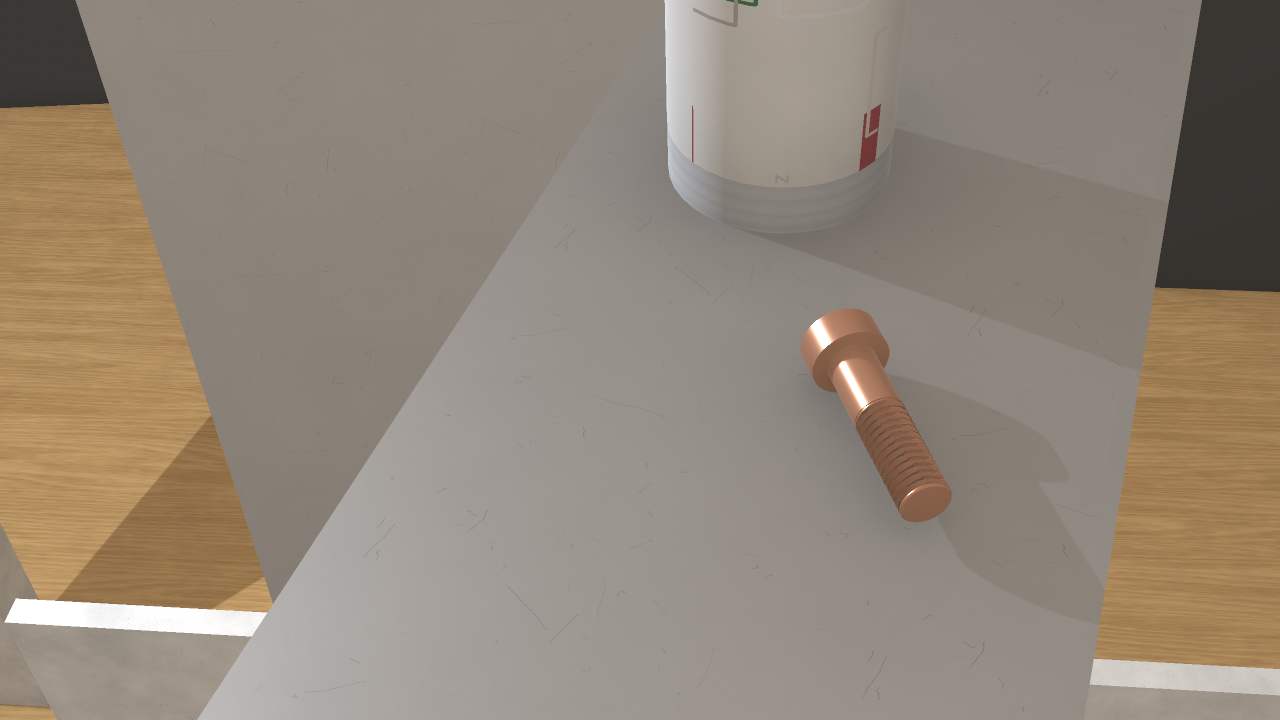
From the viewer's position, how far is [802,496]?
32.2 centimetres

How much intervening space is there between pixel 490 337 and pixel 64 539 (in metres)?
1.93

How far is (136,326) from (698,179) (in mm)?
2213

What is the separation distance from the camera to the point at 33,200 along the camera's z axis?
105.91 inches

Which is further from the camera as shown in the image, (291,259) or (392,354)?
(392,354)

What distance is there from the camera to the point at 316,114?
1.858ft

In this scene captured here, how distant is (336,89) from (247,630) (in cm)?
53.5

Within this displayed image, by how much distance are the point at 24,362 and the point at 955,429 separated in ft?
7.55

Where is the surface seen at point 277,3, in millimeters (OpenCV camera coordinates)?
(-130, -128, 532)

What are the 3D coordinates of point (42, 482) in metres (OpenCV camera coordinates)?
(-0.884, 0.181, 2.188)

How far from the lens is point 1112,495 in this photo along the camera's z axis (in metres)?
0.32

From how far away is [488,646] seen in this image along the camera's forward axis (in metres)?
0.29

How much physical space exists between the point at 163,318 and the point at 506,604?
2.28 m

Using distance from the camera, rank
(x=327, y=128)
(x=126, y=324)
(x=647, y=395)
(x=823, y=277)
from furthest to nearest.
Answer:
(x=126, y=324) > (x=327, y=128) > (x=823, y=277) > (x=647, y=395)

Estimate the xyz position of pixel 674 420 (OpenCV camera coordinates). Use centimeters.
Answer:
(0.8, 1.4, 33.9)

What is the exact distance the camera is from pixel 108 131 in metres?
2.84

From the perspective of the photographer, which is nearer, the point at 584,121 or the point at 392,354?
the point at 584,121

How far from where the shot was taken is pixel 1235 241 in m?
2.35

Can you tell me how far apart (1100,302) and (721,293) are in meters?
0.09

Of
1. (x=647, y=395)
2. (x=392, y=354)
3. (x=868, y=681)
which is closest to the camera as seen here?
(x=868, y=681)

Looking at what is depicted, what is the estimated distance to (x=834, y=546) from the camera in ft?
1.02

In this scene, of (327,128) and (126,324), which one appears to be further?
(126,324)

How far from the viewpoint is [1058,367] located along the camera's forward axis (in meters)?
0.35
